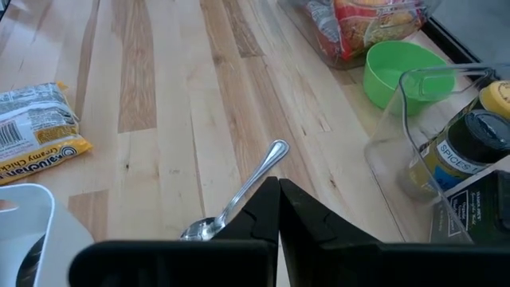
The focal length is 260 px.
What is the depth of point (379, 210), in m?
0.282
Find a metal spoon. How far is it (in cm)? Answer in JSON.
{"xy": [202, 230], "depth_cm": 23.7}
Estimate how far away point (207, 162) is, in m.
0.300
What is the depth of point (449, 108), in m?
0.379
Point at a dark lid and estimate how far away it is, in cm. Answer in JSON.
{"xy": [479, 132], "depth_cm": 21.0}
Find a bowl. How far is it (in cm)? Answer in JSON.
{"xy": [395, 57], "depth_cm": 39.7}
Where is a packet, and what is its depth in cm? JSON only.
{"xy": [41, 139], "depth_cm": 26.3}
